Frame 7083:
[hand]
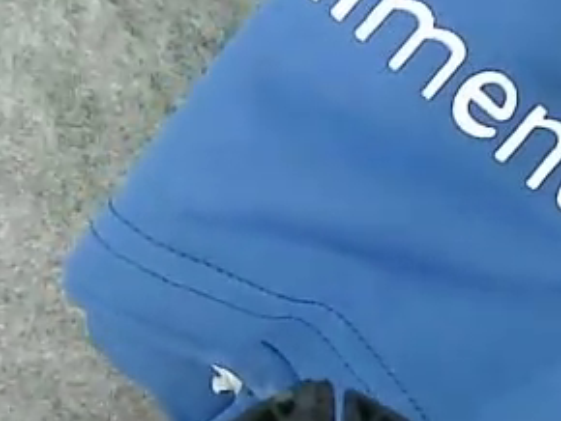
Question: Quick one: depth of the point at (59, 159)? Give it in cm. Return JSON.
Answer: {"value_cm": 24.5}

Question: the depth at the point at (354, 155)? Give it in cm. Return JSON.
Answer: {"value_cm": 17.8}

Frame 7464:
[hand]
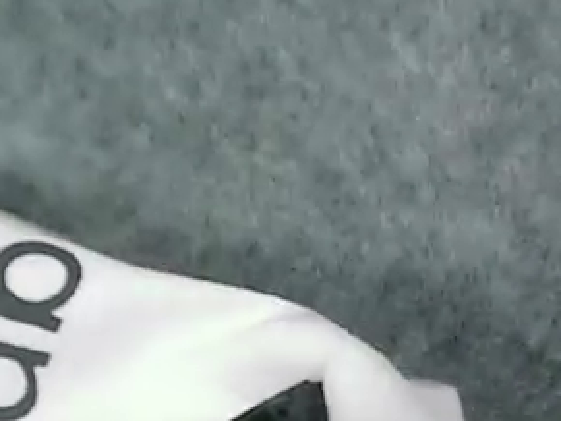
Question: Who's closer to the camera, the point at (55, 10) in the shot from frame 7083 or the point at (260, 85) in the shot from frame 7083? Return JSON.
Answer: {"value": "point at (260, 85) in the shot from frame 7083"}

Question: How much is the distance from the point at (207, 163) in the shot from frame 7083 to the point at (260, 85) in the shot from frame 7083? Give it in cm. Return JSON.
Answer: {"value_cm": 1.8}

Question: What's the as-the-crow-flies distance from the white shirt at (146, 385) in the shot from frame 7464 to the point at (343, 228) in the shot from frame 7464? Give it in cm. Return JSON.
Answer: {"value_cm": 4.7}

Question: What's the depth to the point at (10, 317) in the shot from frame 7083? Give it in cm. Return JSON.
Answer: {"value_cm": 25.4}

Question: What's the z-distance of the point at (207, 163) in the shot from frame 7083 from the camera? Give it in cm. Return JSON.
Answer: {"value_cm": 17.8}

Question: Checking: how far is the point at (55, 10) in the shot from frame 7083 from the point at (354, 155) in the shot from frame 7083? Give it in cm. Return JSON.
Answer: {"value_cm": 10.0}

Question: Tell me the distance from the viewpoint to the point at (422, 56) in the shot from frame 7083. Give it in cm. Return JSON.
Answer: {"value_cm": 17.4}

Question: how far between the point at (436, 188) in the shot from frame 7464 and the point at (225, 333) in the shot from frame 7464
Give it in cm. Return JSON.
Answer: {"value_cm": 5.2}

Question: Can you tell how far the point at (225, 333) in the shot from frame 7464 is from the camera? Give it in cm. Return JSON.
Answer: {"value_cm": 14.2}

